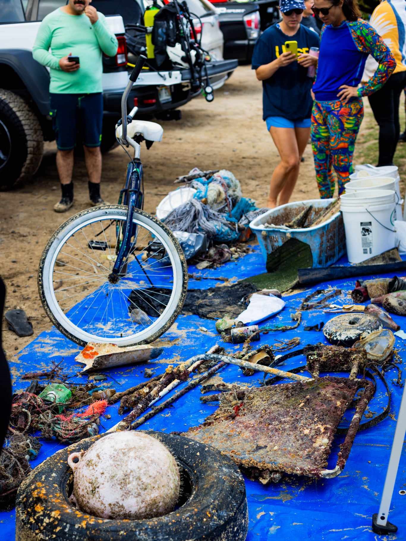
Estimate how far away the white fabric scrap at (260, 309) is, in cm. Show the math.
Edge pixels: (235, 320), (285, 303)
Real span: about 36.3 cm
Span in the image = sqrt((285 - 235)^2 + (320 - 303)^2) = 53 px
Focal length: about 590 px
Depth = focal length * real span / span in the image = 590 * 36.3 / 53 = 404.1 cm
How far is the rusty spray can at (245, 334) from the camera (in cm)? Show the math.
Edge pixels: (231, 337), (259, 333)
Real span: about 18.1 cm
Span in the image = sqrt((259 - 231)^2 + (337 - 333)^2) = 28 px
Depth = focal length * real span / span in the image = 590 * 18.1 / 28 = 381.4 cm
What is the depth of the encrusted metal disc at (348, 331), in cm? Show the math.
Edge pixels: (329, 342), (373, 315)
Real span: about 30.9 cm
Span in the image = sqrt((373 - 329)^2 + (342 - 315)^2) = 52 px
Depth = focal length * real span / span in the image = 590 * 30.9 / 52 = 350.6 cm
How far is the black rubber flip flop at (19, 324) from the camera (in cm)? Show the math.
Edge pixels: (11, 309), (26, 336)
Real span: about 22.1 cm
Span in the image = sqrt((26 - 11)^2 + (336 - 309)^2) = 31 px
Depth = focal length * real span / span in the image = 590 * 22.1 / 31 = 420.6 cm
